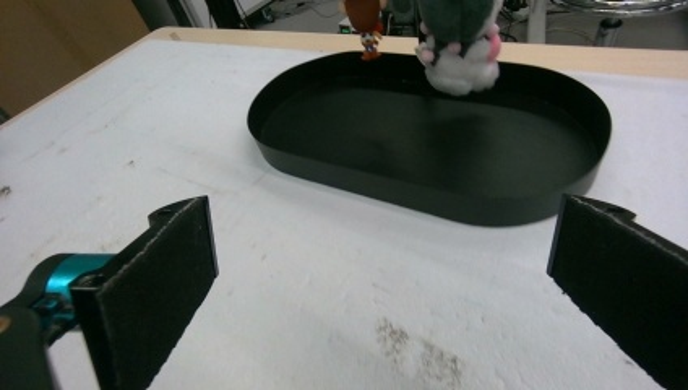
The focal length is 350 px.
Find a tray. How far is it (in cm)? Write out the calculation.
Location: (474, 158)
Endpoints: (249, 124), (602, 153)
Size in the image = √((602 - 249)² + (153 - 124)²) = 354 px
Actual size ≈ 29.2 cm
Depth = focal length · actual size / size in the image = 350 · 29.2 / 354 = 28.9 cm
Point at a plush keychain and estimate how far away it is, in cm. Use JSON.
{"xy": [456, 52], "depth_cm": 25.6}
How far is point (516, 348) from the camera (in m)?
0.18
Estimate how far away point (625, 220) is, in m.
0.07
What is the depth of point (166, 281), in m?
0.07
